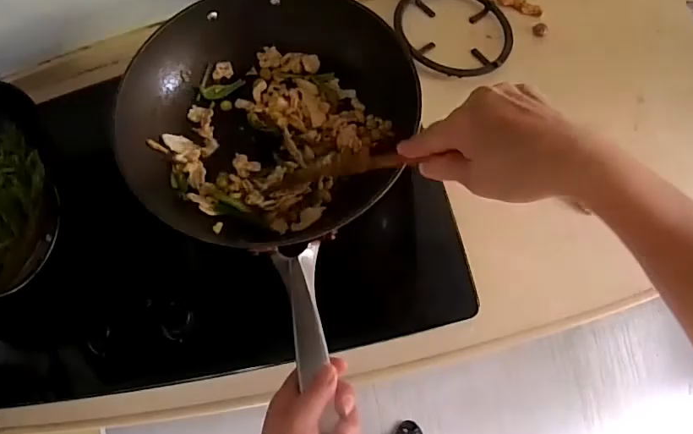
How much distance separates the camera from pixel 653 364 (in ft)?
4.100

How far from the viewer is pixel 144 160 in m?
0.521

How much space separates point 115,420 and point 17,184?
31.4cm

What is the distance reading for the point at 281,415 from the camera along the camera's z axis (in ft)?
1.223

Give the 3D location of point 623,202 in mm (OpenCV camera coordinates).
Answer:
(158, -10, 266)

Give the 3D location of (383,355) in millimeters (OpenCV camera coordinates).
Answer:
(45, 157, 586)

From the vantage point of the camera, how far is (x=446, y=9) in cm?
72.8

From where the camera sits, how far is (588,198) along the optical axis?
27.4 centimetres

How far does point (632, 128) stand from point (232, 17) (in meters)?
0.565

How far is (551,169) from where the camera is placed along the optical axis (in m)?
0.281

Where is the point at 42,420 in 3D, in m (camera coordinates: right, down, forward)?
(-0.361, 0.250, 0.520)

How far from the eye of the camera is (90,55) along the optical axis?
687 millimetres

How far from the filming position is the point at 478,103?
1.006 feet

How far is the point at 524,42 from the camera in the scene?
707 millimetres
